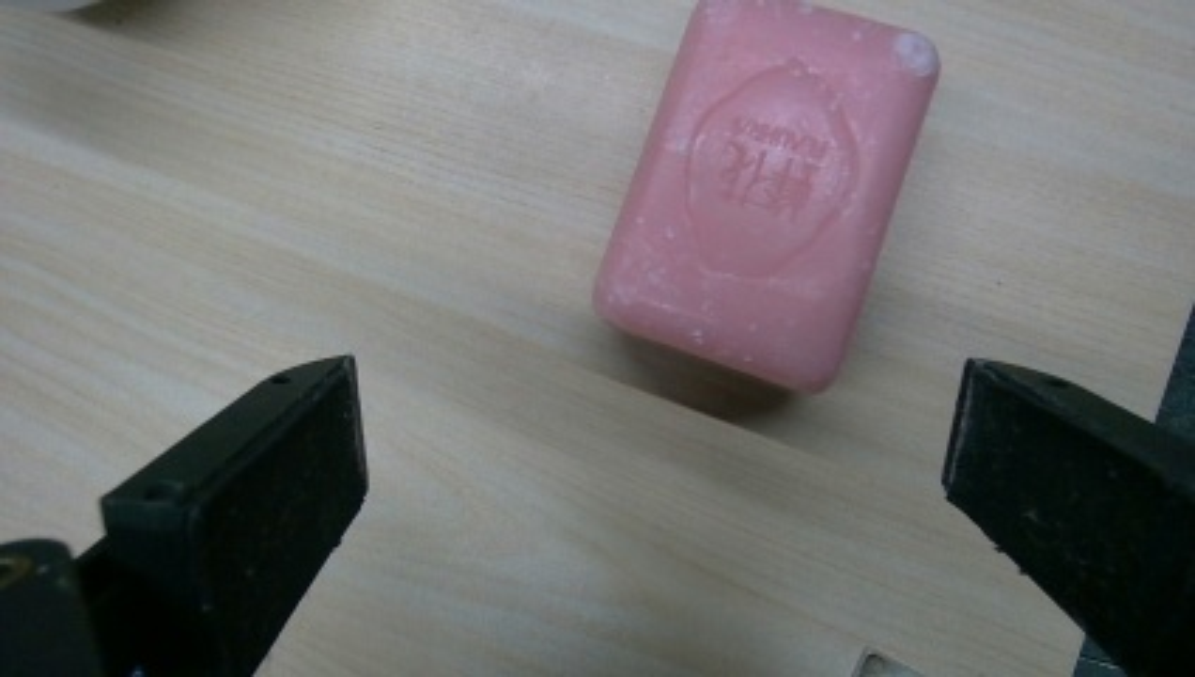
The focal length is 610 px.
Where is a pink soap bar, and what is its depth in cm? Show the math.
Pixel: (762, 198)
Endpoints: (649, 139), (885, 222)
Apparent size = sqrt((885 - 649)**2 + (222 - 139)**2) = 250 px
True size ~ 4.9 cm
Distance from the camera = focal length * true size / apparent size = 610 * 4.9 / 250 = 12.0 cm
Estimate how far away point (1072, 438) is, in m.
0.071
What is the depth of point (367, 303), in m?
0.161
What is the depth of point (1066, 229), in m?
0.140
